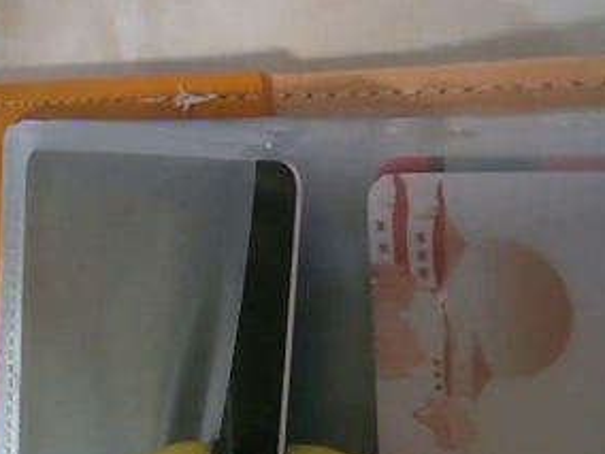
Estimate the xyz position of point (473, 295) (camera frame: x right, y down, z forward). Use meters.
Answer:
(0.016, 0.006, 0.083)

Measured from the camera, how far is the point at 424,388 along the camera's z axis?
3.39 inches

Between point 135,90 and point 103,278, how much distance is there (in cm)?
2.6

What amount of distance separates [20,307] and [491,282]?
0.246ft

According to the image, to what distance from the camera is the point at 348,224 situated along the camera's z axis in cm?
9.6

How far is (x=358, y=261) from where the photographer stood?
9.6 centimetres

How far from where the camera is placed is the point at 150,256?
0.11 meters

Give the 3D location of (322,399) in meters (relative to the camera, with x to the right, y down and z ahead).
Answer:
(0.002, 0.020, 0.098)

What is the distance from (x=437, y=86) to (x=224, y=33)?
0.03m

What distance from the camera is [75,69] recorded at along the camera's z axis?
125 millimetres

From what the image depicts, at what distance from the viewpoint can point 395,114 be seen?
3.82 inches

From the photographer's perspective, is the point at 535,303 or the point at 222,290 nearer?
the point at 535,303

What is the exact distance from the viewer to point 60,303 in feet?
0.39

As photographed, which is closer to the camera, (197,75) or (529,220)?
(529,220)

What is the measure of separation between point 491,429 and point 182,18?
0.07m

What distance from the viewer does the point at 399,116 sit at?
0.10 meters

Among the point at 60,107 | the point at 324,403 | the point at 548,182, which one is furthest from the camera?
the point at 60,107
